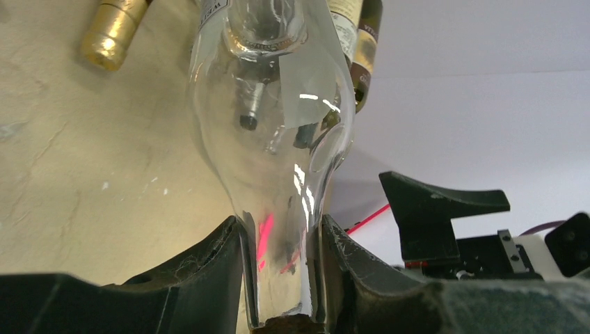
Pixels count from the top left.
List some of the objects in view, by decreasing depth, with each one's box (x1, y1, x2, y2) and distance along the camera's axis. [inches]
1. wine bottle: [351, 0, 383, 113], 16.9 in
2. wine bottle: [80, 0, 152, 71], 8.9 in

